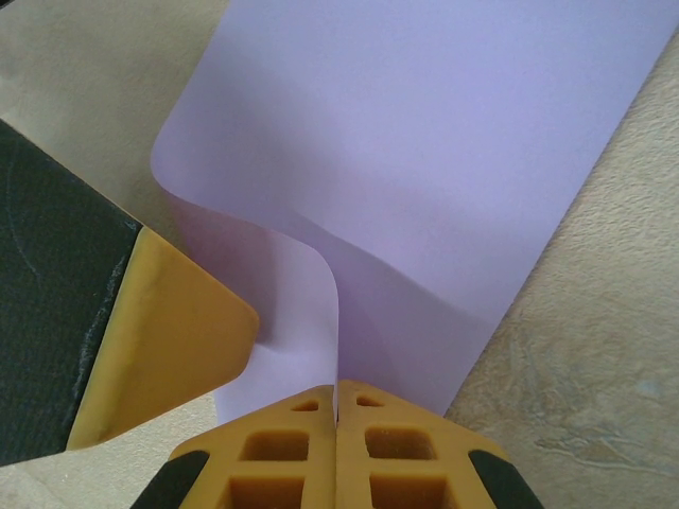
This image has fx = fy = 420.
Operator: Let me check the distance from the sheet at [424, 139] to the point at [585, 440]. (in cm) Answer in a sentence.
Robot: It comes to 6.7cm.
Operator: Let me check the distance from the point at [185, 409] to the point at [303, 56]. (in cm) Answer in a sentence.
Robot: It comes to 9.9cm.
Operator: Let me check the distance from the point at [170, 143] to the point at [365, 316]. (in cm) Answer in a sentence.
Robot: It comes to 7.8cm.
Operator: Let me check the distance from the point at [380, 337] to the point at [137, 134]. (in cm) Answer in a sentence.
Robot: It comes to 9.7cm.
